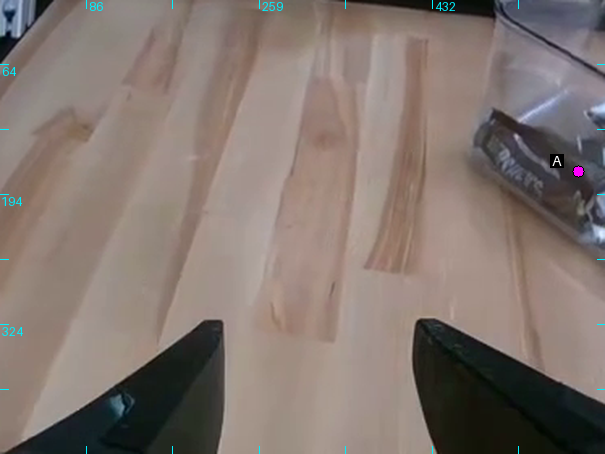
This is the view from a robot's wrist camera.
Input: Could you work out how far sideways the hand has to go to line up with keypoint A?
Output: right by 157 mm
